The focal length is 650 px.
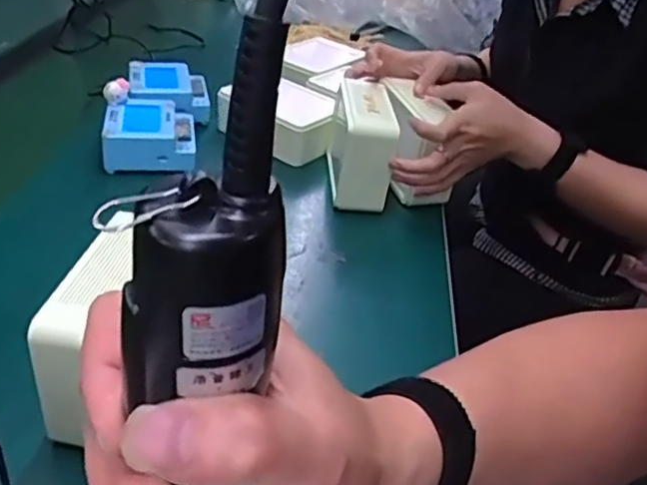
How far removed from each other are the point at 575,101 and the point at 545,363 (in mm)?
637

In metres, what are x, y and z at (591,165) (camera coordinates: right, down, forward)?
(0.276, -0.080, 0.663)

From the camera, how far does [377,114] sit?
0.668m

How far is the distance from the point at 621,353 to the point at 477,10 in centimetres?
114.2

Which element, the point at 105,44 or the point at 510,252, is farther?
the point at 105,44

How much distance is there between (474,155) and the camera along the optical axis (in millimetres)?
661

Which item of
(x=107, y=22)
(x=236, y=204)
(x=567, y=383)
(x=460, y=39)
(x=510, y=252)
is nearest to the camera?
(x=236, y=204)

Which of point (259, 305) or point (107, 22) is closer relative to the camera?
point (259, 305)

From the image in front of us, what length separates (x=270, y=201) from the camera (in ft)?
0.528

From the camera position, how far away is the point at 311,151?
30.29 inches

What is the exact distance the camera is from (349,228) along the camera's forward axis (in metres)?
0.679

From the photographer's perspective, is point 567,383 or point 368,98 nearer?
point 567,383

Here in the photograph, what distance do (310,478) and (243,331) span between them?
4.9 cm

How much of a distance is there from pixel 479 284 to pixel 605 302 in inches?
6.59

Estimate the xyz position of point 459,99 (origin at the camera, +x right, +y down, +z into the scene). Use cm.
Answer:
(14.8, -15.5, 69.8)

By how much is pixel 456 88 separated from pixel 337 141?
158 millimetres

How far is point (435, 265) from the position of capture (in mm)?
651

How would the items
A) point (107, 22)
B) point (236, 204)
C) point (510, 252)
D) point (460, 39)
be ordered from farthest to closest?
point (460, 39) → point (107, 22) → point (510, 252) → point (236, 204)

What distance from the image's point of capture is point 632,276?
34.10 inches

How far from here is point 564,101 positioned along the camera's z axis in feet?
2.855

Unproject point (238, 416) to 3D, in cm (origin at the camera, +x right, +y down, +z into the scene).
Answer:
(-2.2, 4.4, 16.7)

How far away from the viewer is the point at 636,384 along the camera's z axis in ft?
1.037

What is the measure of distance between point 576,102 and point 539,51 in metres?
0.135
